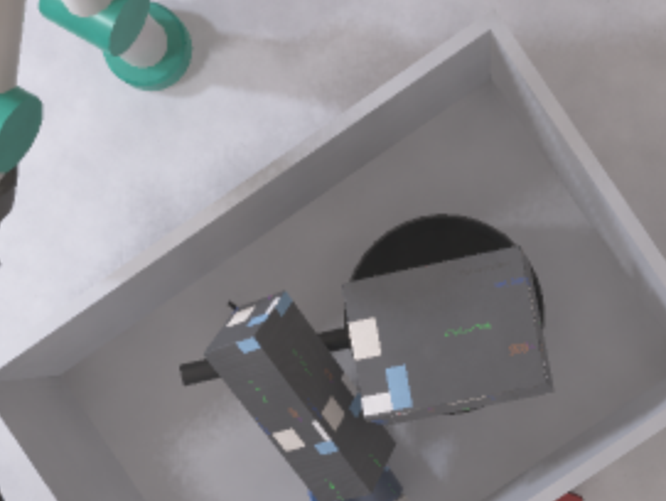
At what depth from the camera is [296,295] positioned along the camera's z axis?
1.346 meters

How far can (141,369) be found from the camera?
4.473ft

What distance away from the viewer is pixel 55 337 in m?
1.185

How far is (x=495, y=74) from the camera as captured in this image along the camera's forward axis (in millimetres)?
1284

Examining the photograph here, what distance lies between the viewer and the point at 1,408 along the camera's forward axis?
117.0 centimetres

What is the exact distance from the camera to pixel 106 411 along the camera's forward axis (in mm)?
1366

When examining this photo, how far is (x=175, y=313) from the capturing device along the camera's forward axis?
136.2 cm

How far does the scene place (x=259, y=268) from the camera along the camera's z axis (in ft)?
4.441
